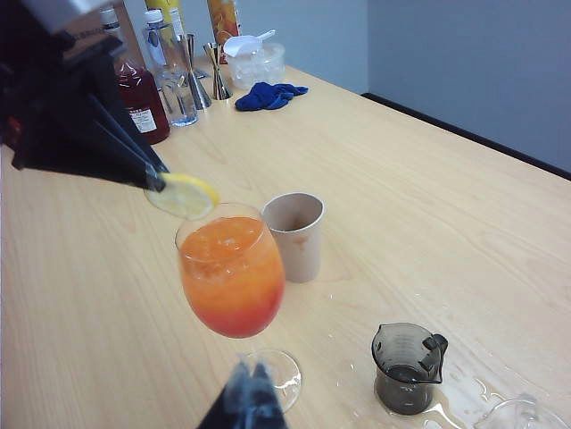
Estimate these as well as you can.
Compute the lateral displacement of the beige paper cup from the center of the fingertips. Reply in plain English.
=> It comes to 0.3 centimeters to the right.
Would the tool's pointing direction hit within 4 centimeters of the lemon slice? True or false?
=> False
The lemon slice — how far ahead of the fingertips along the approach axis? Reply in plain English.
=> 18.4 centimeters.
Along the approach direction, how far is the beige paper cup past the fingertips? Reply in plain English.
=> 37.5 centimeters ahead.
